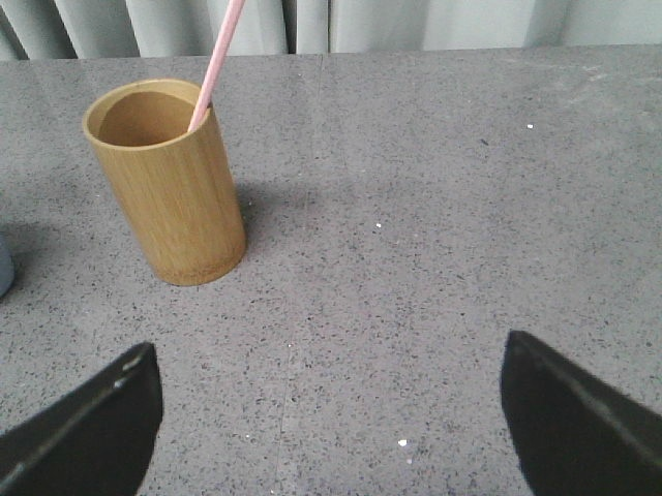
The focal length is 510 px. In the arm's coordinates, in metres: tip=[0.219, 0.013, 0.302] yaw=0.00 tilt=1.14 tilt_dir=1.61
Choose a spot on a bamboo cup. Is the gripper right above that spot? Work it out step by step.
Bamboo cup: at (169, 176)
Where the gripper would land: below the picture
Error right in the picture: about -0.106 m
Error up in the picture: about 0.183 m
Picture right, in the arm's axes = (cos(yaw), sin(yaw)) = (cos(0.00), sin(0.00)) = (1.000, 0.000)
Picture up, in the arm's axes = (-sin(yaw), cos(yaw)) = (0.000, 1.000)
Move = error right * picture right + error up * picture up = -0.106 * (1.000, 0.000) + 0.183 * (0.000, 1.000) = (-0.106, 0.183) m
Goal = tip + move = (0.219, 0.013) + (-0.106, 0.183) = (0.113, 0.196) m
Length of the move = sqrt((-0.106)^2 + 0.183^2) = 0.211 m
Lined up (within 0.02 m)? 0.211 >= 0.02, so no
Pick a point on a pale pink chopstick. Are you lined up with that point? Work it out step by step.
Pale pink chopstick: at (221, 49)
Where the gripper would land: below the picture
Error right in the picture: about -0.065 m
Error up in the picture: about 0.223 m
Picture right, in the arm's axes = (cos(yaw), sin(yaw)) = (cos(0.00), sin(0.00)) = (1.000, 0.000)
Picture up, in the arm's axes = (-sin(yaw), cos(yaw)) = (0.000, 1.000)
Move = error right * picture right + error up * picture up = -0.065 * (1.000, 0.000) + 0.223 * (0.000, 1.000) = (-0.065, 0.223) m
Goal = tip + move = (0.219, 0.013) + (-0.065, 0.223) = (0.154, 0.236) m
Length of the move = sqrt((-0.065)^2 + 0.223^2) = 0.232 m
Lined up (within 0.02 m)? 0.232 >= 0.02, so no
